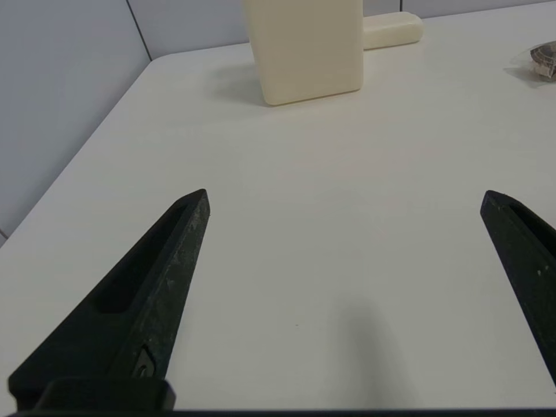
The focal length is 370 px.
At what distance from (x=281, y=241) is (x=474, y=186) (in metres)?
0.15

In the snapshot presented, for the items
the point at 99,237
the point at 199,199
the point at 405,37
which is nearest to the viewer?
the point at 199,199

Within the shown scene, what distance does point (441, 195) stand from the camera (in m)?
0.26

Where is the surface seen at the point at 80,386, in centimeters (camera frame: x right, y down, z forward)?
(-3.1, 2.8, 6.2)

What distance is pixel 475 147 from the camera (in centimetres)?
29.3

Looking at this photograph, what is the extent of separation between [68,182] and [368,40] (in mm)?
389

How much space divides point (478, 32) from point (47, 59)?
516mm

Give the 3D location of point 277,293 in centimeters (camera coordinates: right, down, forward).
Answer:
(0.0, 5.2, 22.8)

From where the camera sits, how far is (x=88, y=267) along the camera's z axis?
0.913 feet

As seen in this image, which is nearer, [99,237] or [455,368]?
[455,368]

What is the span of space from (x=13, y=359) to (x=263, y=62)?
0.31 m

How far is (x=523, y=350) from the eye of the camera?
0.17 m

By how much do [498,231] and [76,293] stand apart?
258 millimetres

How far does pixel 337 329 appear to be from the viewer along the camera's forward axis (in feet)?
0.66

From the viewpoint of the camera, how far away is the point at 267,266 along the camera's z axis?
24.5cm

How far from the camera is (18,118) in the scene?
1.158ft

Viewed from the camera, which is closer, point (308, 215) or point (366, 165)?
point (308, 215)

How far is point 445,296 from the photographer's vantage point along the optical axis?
0.664 ft

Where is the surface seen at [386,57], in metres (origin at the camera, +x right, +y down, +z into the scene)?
(0.138, -0.192, 0.465)

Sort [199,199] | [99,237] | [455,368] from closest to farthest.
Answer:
[199,199] → [455,368] → [99,237]

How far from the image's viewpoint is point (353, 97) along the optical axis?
395 millimetres

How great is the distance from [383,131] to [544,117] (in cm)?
14.1

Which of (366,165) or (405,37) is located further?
(405,37)
